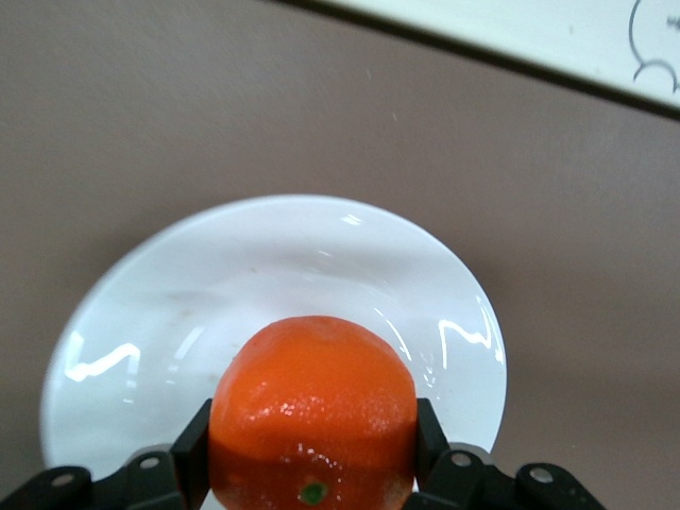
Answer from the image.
Question: Next, the distance between the orange at pixel column 312, row 414 and point column 80, row 482.
Answer: approximately 6.1 centimeters

Question: How far is point column 638, row 493 from point column 585, row 16?
Answer: approximately 34.3 centimeters

Question: The orange at pixel column 312, row 414 is how far from the camera?
Answer: approximately 12.2 centimeters

Question: Point column 384, row 426 from point column 590, row 37, distance?
Answer: approximately 22.7 centimeters

Question: Say the depth of point column 80, row 482.
Answer: approximately 10.2 centimeters

